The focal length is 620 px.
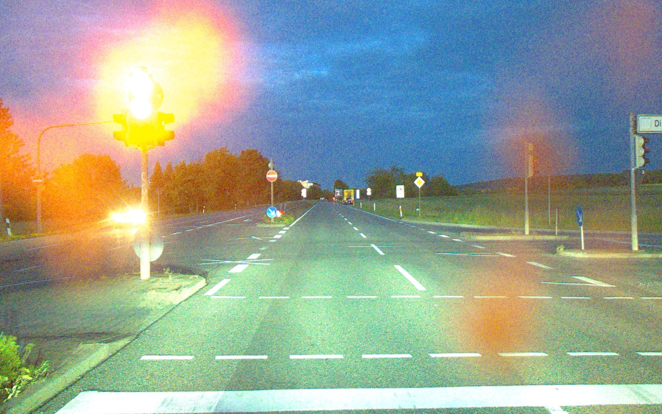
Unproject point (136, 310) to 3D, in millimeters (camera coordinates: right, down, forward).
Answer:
(-2659, 1348, 8553)

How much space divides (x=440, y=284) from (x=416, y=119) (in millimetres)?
35233

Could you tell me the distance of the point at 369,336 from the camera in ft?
22.9

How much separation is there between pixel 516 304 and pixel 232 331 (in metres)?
4.35

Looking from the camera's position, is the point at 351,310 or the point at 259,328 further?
the point at 351,310

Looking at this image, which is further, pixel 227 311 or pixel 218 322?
pixel 227 311

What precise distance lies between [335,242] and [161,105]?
12225 millimetres

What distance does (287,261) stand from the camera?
15.6 metres

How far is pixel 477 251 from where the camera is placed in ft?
62.1

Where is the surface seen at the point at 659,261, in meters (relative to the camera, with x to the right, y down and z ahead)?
(8.35, 1.33, 15.77)

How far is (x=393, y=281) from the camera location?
11790 mm

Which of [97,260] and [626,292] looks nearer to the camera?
[626,292]

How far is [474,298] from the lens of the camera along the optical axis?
31.9ft

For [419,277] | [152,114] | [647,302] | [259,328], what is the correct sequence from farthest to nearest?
[419,277] → [152,114] → [647,302] → [259,328]

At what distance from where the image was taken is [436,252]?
60.9 feet

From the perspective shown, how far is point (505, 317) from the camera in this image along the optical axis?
325 inches

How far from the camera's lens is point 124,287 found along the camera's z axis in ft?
32.5

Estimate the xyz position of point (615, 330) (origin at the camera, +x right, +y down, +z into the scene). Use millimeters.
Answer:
(3348, 1391, 7336)

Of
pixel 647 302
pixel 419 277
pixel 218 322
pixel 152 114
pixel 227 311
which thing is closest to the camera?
pixel 218 322

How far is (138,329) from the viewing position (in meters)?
7.30

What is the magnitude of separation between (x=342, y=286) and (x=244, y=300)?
2172mm

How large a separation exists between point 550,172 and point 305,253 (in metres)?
20.2

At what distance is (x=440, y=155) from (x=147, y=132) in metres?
37.1
